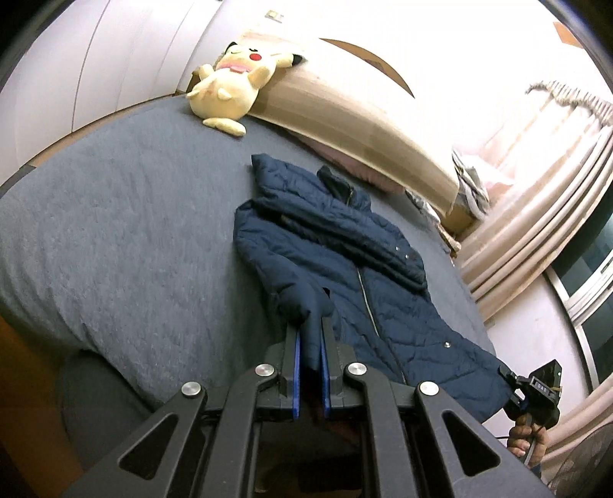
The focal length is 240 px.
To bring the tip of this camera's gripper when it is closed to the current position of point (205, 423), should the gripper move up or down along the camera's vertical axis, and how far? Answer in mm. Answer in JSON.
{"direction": "down", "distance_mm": 21}

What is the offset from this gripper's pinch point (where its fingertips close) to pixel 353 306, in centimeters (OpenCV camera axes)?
(7.2, 3.4, 21.5)

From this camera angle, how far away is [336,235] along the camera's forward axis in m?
0.40

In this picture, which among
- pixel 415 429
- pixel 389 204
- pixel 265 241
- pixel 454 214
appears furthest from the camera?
pixel 454 214

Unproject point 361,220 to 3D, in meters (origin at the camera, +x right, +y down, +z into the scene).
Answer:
(0.112, -0.081, 0.457)

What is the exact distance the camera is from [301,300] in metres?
0.12

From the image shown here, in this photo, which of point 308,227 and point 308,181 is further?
point 308,181

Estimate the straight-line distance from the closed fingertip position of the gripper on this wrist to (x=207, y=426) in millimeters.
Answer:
81

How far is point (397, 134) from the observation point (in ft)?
2.42

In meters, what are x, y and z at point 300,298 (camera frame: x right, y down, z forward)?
(-0.003, 0.020, 0.121)

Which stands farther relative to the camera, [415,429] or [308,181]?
[308,181]

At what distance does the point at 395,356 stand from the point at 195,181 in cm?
43.0

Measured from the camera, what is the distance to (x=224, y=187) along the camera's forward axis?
38.0cm

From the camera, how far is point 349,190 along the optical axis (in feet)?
1.82

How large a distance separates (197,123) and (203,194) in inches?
12.38

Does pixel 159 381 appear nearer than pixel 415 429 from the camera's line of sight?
No

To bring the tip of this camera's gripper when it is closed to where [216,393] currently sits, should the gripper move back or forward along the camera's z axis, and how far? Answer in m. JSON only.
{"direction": "back", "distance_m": 0.062}

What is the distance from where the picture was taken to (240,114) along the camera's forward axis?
535mm

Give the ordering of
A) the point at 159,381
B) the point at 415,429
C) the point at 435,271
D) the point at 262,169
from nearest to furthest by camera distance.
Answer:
the point at 415,429 < the point at 159,381 < the point at 262,169 < the point at 435,271

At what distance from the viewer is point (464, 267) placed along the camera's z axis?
1436 mm

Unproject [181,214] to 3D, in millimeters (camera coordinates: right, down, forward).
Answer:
(-175, -65, 289)

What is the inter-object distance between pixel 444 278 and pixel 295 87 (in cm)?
87.5

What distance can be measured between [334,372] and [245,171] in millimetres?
462

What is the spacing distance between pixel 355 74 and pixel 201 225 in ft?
2.88

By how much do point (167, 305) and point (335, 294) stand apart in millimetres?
225

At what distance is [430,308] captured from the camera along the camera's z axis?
1.597 feet

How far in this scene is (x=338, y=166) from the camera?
861 millimetres
